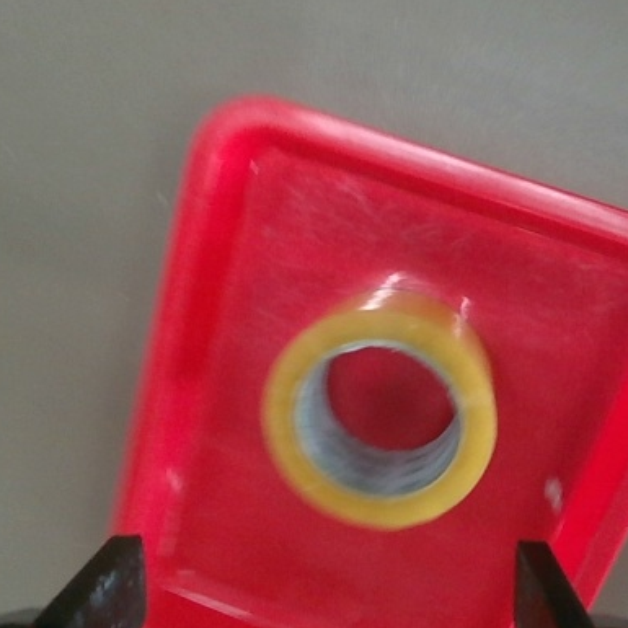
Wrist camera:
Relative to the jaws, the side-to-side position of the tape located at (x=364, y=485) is 0.2 inches right.
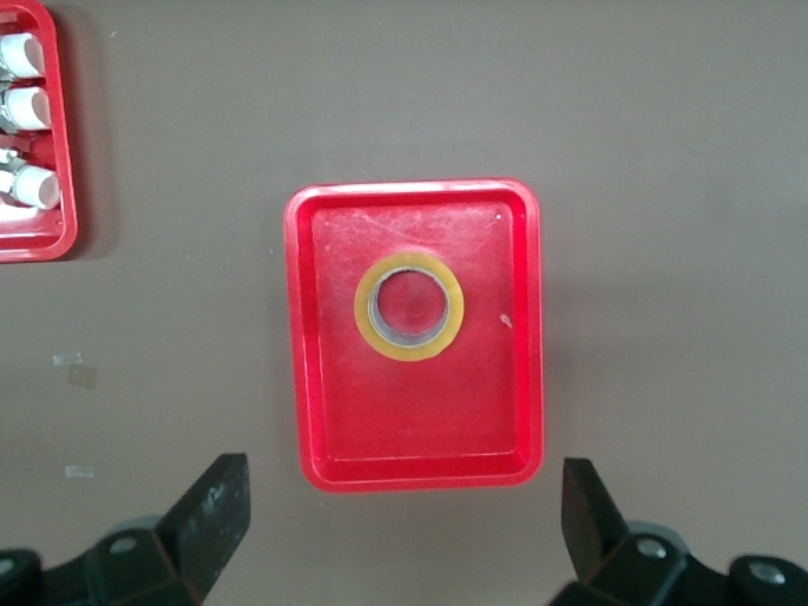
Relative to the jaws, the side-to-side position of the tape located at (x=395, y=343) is 1.5 inches left.
